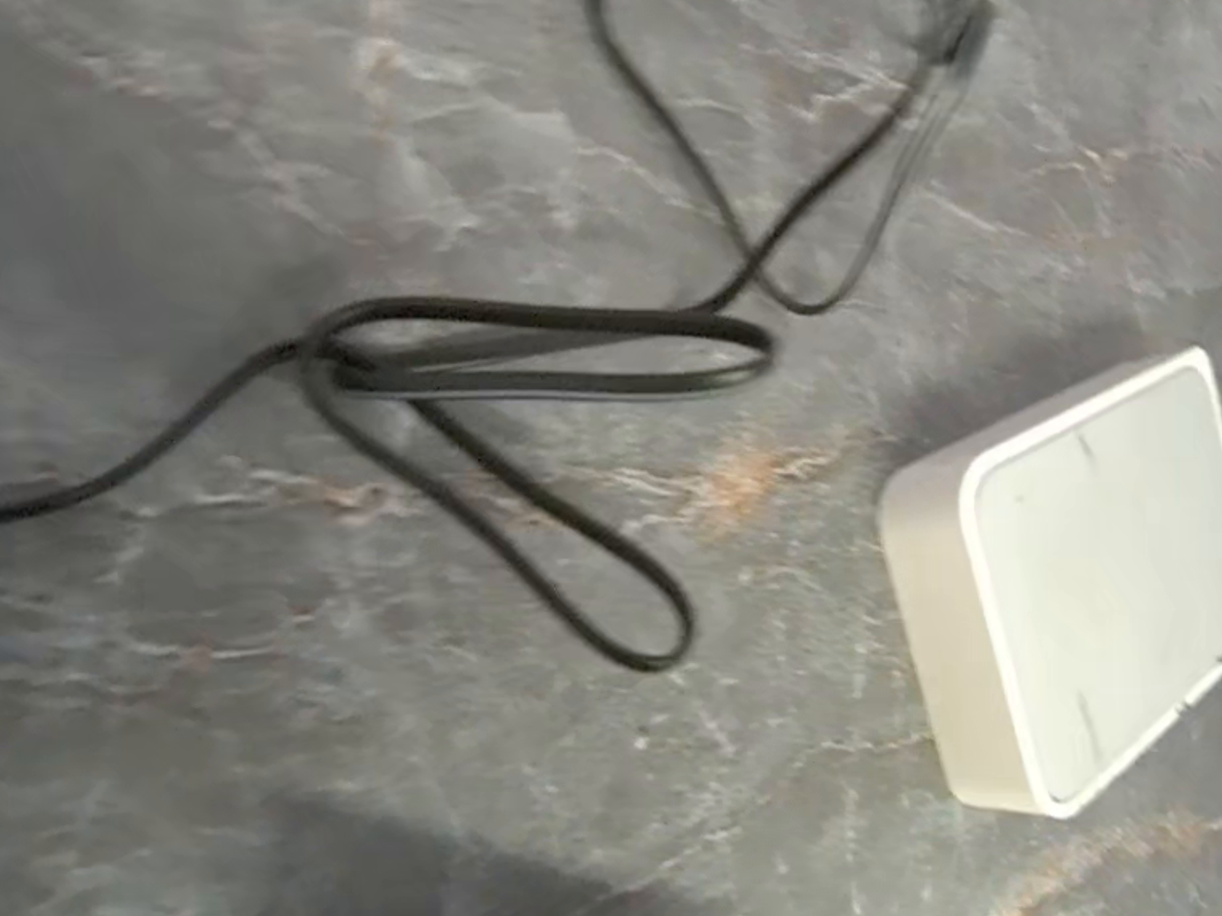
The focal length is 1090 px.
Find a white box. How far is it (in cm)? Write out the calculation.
Position in the image: (1074, 562)
Edges: (1035, 407), (1125, 765)
Span in the image = sqrt((1125 - 1035)**2 + (765 - 407)**2) = 369 px
Real span ~ 7.2 cm
Depth = focal length * real span / span in the image = 1090 * 7.2 / 369 = 21.3 cm
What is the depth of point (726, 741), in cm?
18.9
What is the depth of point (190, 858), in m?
0.134
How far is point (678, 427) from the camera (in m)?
0.188
